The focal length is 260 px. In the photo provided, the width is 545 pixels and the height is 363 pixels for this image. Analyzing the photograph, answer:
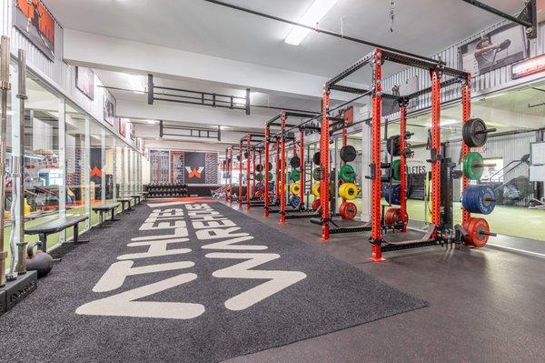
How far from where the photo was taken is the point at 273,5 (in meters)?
3.68

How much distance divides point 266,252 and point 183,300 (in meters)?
1.54

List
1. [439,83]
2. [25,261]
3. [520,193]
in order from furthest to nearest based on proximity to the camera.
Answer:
[520,193], [439,83], [25,261]

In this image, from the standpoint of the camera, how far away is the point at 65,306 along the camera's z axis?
6.57ft

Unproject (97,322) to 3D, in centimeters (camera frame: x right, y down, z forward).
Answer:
(-118, 95, 175)

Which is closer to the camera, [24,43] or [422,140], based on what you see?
[24,43]

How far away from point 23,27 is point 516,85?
6.33 m

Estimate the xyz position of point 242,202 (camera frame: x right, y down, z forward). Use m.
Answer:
(-1.18, 0.81, 10.05)

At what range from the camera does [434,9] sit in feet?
12.3

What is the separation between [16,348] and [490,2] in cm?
604

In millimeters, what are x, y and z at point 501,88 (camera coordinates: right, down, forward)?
(3342, -1350, 3787)

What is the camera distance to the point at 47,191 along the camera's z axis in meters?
7.17

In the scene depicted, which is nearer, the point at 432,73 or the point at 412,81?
the point at 432,73

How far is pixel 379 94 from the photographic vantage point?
10.6 ft

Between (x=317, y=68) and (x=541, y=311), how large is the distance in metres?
5.33

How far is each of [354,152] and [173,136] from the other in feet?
26.2

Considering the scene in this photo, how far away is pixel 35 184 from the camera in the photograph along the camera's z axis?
273 inches

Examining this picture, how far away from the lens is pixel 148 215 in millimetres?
7207

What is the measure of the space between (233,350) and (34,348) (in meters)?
1.14

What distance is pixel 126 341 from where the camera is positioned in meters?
1.54

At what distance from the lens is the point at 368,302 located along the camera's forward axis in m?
2.05

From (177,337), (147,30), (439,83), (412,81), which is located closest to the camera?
(177,337)

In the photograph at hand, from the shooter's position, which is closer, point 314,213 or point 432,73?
point 432,73
